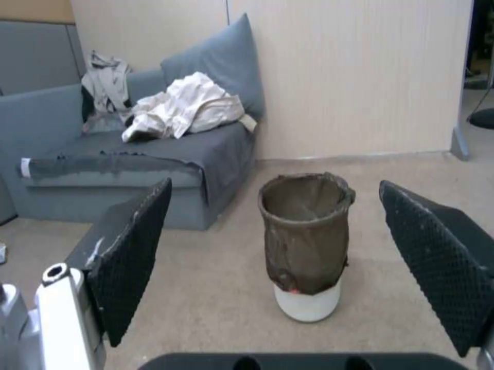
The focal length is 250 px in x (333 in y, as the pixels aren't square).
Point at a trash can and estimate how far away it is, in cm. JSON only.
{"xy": [306, 244], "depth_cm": 59.1}
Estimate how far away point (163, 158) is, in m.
1.068
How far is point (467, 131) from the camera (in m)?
1.646
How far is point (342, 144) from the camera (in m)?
1.585
